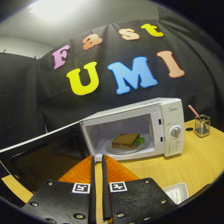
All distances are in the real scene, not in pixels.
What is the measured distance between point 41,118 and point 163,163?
1.206 meters

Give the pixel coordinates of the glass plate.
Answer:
(112, 151)

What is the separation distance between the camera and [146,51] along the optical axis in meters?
0.671

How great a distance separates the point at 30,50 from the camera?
115.2cm

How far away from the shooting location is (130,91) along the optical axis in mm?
752

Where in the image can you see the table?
[206,155]

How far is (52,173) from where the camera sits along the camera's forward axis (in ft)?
0.724

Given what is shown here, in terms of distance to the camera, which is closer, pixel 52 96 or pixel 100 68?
pixel 100 68

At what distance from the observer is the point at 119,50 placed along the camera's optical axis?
0.728m

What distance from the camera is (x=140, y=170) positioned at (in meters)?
0.304

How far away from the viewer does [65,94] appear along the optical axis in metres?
0.901

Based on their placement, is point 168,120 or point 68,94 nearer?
point 168,120

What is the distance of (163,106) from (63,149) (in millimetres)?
365

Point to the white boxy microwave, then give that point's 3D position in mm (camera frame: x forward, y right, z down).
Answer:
(169, 130), at (300, 195, 69)

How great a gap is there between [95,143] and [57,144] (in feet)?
0.739

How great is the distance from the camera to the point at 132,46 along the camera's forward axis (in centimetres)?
69.3

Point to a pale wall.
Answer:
(10, 45)

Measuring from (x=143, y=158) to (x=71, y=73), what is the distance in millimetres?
964

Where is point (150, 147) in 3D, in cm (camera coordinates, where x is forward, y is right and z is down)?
(37.9, 16.7, 16.5)

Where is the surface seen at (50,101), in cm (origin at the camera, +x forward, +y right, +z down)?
(94.9, -66.2, -13.4)

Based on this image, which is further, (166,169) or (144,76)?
(144,76)

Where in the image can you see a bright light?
(50, 7)
